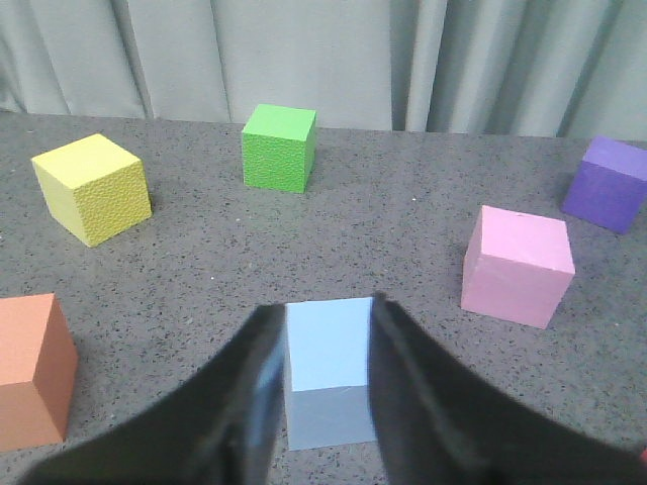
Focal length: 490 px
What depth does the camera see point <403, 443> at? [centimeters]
8.4 centimeters, roughly.
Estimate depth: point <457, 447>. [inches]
2.5 inches from the camera.
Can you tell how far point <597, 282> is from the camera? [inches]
Maybe 16.5 inches.
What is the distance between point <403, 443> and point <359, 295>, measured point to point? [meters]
About 0.307 meters apart.
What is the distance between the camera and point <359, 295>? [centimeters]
38.9 centimeters from the camera.
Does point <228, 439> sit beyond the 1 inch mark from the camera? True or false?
True
